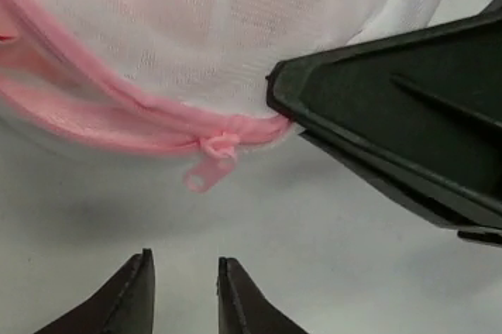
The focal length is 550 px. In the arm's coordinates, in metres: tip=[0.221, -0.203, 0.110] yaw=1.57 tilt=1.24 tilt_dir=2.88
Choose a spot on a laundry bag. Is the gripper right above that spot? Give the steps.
Laundry bag: pixel (110, 3)
Where the gripper would land: (48, 293)
Error right in the picture ≈ -0.038 m (measured parallel to the ground, though from here the point appears right of the landing spot)
Error up in the picture ≈ 0.052 m
Picture right, in the arm's axes = (cos(yaw), sin(yaw)) = (cos(1.57), sin(1.57)) = (0.001, 1.000)
Picture up, in the arm's axes = (-sin(yaw), cos(yaw)) = (-1.000, 0.001)
Move = error right × picture right + error up × picture up = -0.038 × (0.001, 1.000) + 0.052 × (-1.000, 0.001) = (-0.052, -0.038) m
New position = tip + move = (0.221, -0.203) + (-0.052, -0.038) = (0.169, -0.241) m
Distance to move = √((-0.052)² + (-0.038)²) = 0.064 m
Lined up (within 0.02 m)? 0.064 ≥ 0.02, so no
